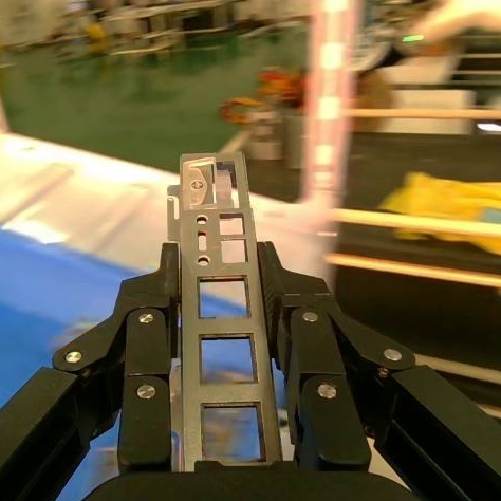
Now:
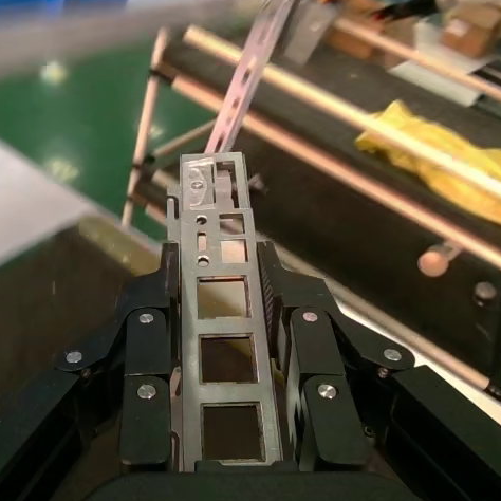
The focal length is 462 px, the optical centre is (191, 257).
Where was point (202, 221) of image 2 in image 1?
moved
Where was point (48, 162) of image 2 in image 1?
hidden
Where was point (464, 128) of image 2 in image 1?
[484, 167]
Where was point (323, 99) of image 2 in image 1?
[355, 215]
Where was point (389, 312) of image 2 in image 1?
out of view
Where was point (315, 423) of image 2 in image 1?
on the gripper
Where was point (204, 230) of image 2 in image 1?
moved
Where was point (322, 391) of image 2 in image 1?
on the gripper
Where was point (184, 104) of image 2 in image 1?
hidden
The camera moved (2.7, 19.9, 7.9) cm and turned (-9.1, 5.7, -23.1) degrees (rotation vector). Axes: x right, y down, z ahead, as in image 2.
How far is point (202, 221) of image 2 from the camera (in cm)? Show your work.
Match in image 1: it moved, so can't triangulate
Depth ≈ 17.1 cm
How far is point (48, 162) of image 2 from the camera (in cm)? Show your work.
Match in image 1: hidden, so can't triangulate
Depth ≈ 157.6 cm
